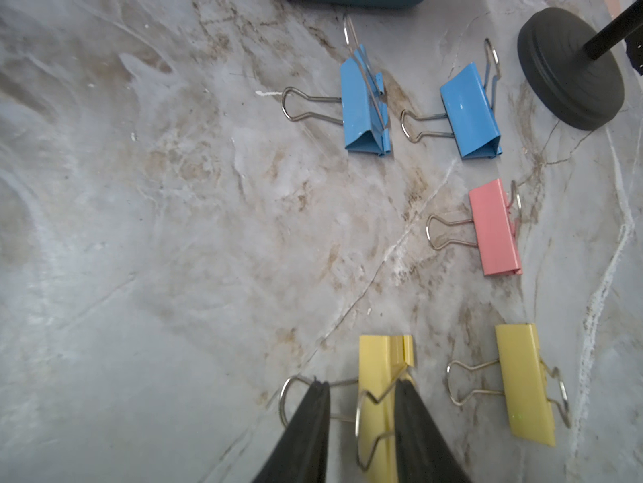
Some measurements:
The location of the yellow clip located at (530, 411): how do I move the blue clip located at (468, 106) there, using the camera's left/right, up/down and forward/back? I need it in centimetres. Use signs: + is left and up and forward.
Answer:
[-1.5, -15.8, -4.0]
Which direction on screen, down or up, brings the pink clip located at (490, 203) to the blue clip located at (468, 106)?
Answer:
up
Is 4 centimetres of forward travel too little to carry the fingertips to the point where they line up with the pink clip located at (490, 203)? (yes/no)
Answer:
yes
